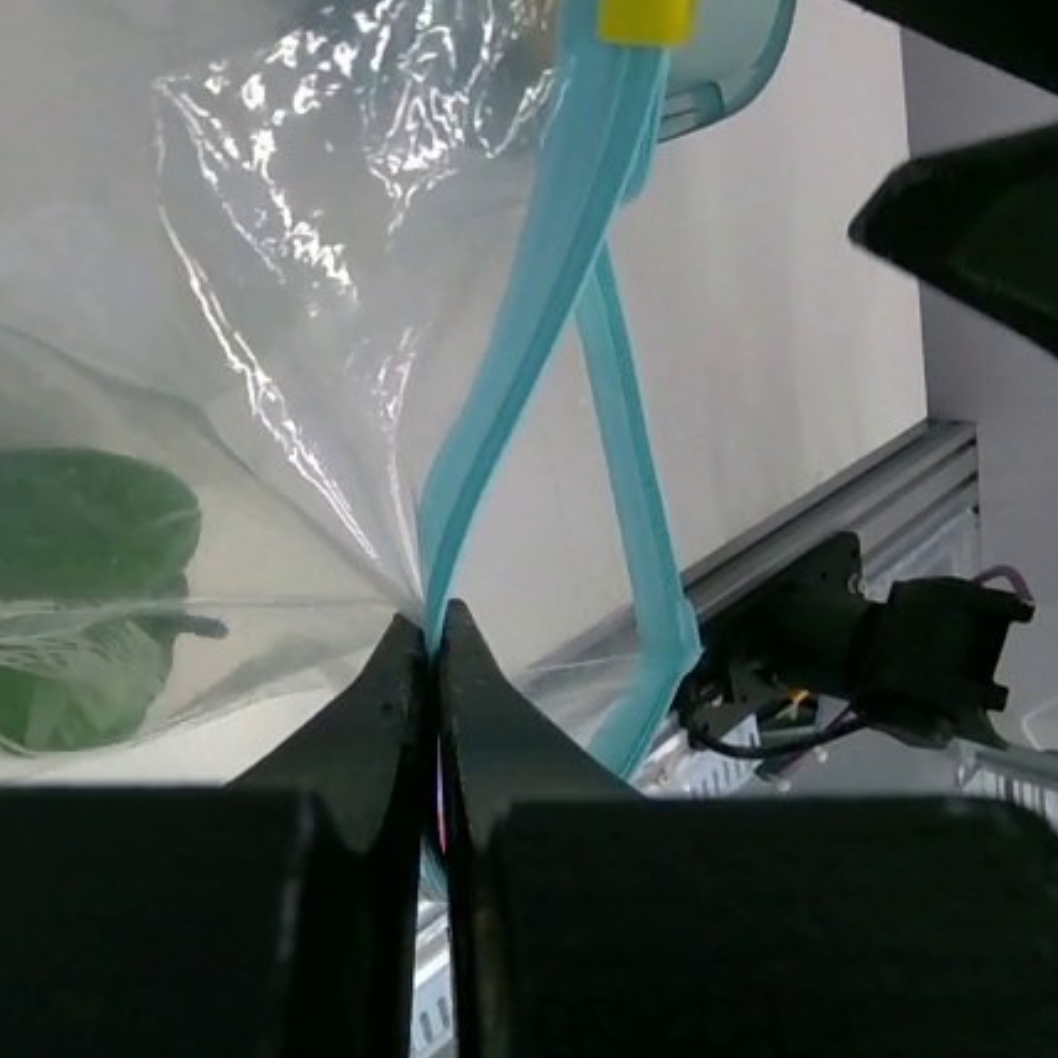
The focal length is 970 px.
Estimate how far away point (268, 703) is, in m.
0.373
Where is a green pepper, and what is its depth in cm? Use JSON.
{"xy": [90, 532], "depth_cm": 31.5}
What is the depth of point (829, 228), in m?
0.621
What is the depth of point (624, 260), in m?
0.497
